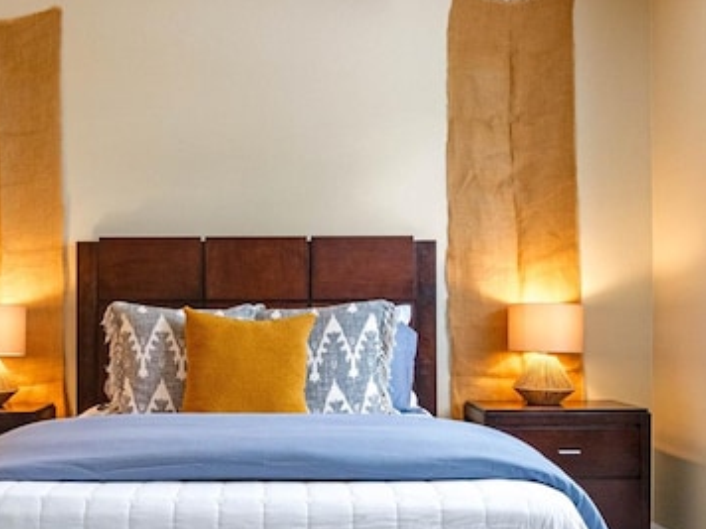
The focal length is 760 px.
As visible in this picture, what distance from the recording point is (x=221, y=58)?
11.7 feet

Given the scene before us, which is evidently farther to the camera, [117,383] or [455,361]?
[455,361]

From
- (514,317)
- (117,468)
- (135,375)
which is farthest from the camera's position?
(514,317)

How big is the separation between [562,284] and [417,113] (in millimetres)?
1043

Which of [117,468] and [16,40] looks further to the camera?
[16,40]

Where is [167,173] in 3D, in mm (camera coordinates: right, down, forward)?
(-870, -425, 3505)

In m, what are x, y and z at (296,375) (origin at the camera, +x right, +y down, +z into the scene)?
(-0.20, 0.39, 2.63)

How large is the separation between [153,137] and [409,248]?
4.25 ft

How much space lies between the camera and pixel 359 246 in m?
3.46

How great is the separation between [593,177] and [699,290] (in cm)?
73

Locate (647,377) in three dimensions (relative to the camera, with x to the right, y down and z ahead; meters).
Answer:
(1.37, 0.54, 3.68)

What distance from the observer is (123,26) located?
11.6 ft

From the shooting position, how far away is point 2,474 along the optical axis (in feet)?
5.41

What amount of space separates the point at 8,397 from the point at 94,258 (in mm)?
719

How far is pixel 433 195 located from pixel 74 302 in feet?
5.74

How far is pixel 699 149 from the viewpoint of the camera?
336 centimetres

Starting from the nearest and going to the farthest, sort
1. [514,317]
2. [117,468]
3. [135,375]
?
1. [117,468]
2. [135,375]
3. [514,317]

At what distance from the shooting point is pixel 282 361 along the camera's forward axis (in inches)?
103

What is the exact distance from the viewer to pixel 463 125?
3668 millimetres

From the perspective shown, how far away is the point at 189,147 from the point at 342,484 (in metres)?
2.22

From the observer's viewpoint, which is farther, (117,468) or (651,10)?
(651,10)

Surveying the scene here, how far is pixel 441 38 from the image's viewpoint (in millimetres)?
3695

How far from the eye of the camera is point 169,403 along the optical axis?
8.86 feet
